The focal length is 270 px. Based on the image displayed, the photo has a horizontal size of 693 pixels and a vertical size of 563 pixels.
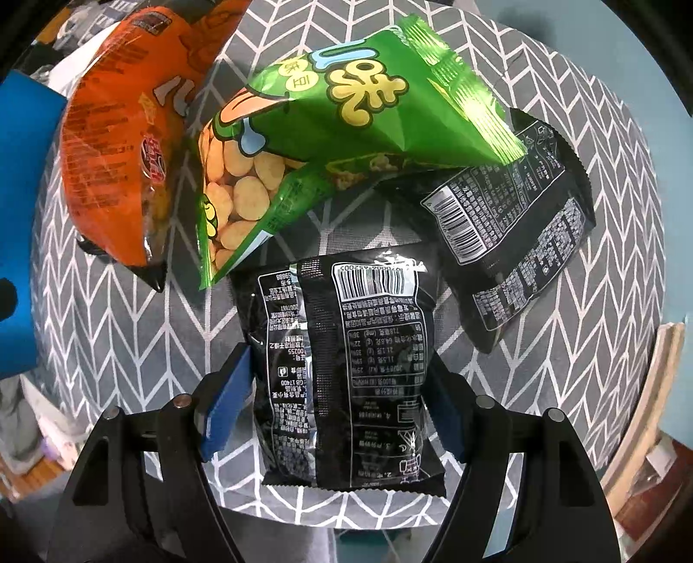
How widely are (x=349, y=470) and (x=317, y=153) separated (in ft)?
0.391

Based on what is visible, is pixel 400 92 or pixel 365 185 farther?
pixel 365 185

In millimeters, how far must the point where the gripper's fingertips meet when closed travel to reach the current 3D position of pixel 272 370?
38

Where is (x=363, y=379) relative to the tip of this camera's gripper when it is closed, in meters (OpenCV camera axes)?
(0.009, 0.000, -0.036)

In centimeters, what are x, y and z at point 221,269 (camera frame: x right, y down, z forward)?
(-4.5, -0.4, 10.0)

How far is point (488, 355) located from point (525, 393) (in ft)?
0.139

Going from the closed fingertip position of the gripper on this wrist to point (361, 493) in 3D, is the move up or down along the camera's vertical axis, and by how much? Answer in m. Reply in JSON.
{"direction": "down", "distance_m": 0.092}

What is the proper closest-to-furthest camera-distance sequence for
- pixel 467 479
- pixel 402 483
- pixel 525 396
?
1. pixel 467 479
2. pixel 402 483
3. pixel 525 396

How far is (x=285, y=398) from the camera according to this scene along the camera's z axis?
99 millimetres

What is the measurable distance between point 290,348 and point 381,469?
0.063 m

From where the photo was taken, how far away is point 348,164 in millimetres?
84

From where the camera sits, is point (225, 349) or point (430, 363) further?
point (225, 349)

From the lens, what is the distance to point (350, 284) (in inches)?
3.81

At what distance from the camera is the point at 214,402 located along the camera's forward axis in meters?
0.073

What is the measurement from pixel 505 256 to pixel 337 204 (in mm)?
75

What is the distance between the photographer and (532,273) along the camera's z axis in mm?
93

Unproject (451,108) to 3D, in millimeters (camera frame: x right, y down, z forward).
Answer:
(35, -52, 64)

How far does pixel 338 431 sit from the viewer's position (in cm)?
9.3

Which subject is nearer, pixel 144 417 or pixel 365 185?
pixel 144 417

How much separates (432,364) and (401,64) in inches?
4.14

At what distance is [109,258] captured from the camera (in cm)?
12.4

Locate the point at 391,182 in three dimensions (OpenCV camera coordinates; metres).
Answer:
(0.024, -0.042, 0.108)

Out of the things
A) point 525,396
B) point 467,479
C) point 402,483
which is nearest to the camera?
point 467,479

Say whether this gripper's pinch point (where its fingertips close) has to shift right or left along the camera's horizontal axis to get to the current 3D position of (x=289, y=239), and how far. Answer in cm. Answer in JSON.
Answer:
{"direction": "left", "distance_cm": 2.2}

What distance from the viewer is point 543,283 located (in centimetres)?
9.5

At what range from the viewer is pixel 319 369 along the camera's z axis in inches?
3.82
